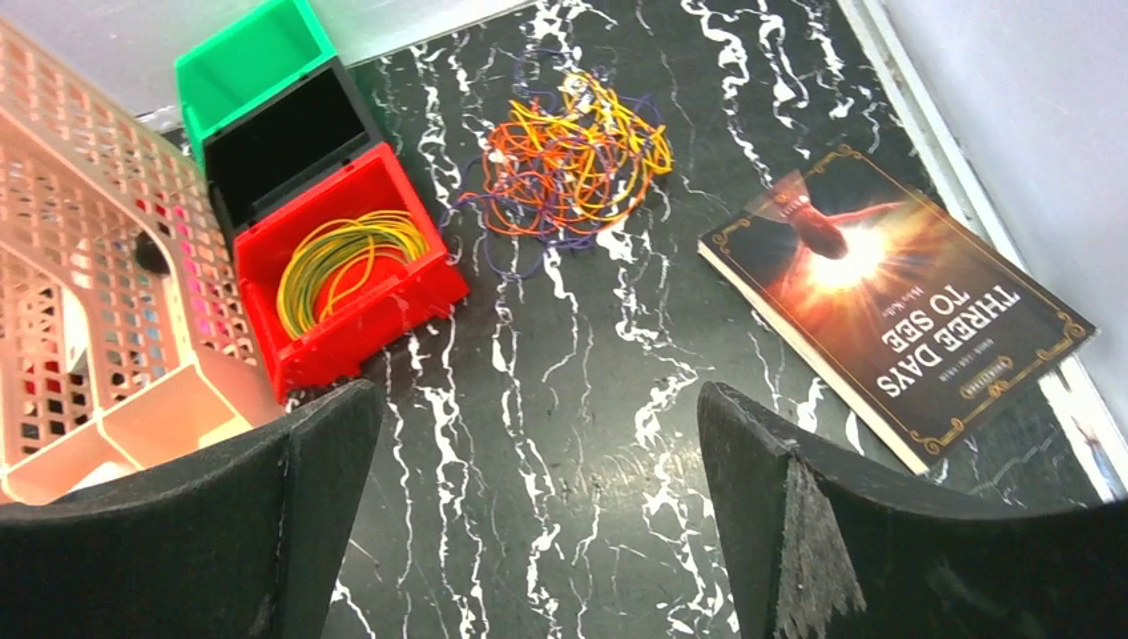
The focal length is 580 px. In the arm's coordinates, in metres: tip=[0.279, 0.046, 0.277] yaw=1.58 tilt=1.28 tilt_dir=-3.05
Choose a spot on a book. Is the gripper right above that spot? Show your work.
Book: pixel (894, 300)
Going straight down, the gripper lands at: (650, 497)
Offset right in the image: about 0.172 m
Offset up in the image: about 0.120 m
Image right, in the arm's axes = (cos(yaw), sin(yaw)) = (cos(1.58), sin(1.58)) = (-0.009, 1.000)
Image up, in the arm's axes = (-sin(yaw), cos(yaw)) = (-1.000, -0.009)
Move = offset right * image right + offset up * image up = 0.172 * (-0.009, 1.000) + 0.120 * (-1.000, -0.009) = (-0.122, 0.171) m
Target = tip + move = (0.279, 0.046) + (-0.122, 0.171) = (0.157, 0.217) m
Distance to move = sqrt((-0.122)^2 + 0.171^2) = 0.210 m
Lined up (within 0.02 m)? 0.210 >= 0.02, so no
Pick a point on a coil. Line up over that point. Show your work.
Coil: pixel (343, 261)
Going straight down, the gripper lands at: (650, 497)
Offset right in the image: about -0.253 m
Offset up in the image: about 0.206 m
Image right, in the arm's axes = (cos(yaw), sin(yaw)) = (cos(1.58), sin(1.58)) = (-0.009, 1.000)
Image up, in the arm's axes = (-sin(yaw), cos(yaw)) = (-1.000, -0.009)
Move = offset right * image right + offset up * image up = -0.253 * (-0.009, 1.000) + 0.206 * (-1.000, -0.009) = (-0.204, -0.255) m
Target = tip + move = (0.279, 0.046) + (-0.204, -0.255) = (0.075, -0.209) m
Distance to move = sqrt((-0.204)^2 + (-0.255)^2) = 0.327 m
Already lined up (within 0.02 m)? 0.327 >= 0.02, so no
